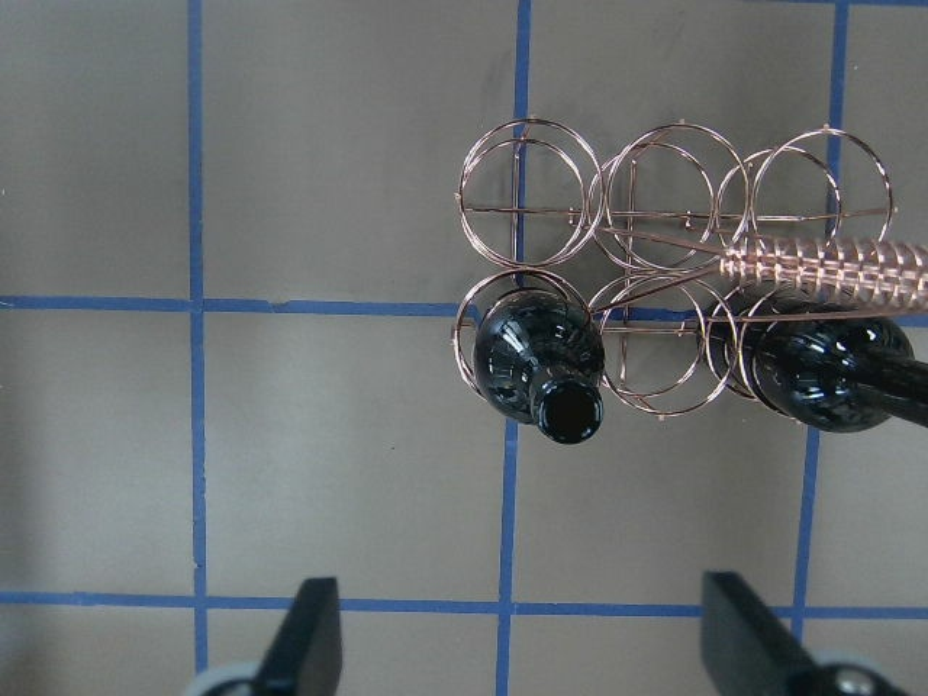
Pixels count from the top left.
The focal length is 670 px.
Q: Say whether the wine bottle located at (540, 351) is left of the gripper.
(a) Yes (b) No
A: (b)
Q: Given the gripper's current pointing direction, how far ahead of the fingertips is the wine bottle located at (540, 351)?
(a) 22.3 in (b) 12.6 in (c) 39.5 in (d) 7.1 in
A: (d)
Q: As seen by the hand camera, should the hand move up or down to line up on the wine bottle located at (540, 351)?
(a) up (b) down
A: (a)
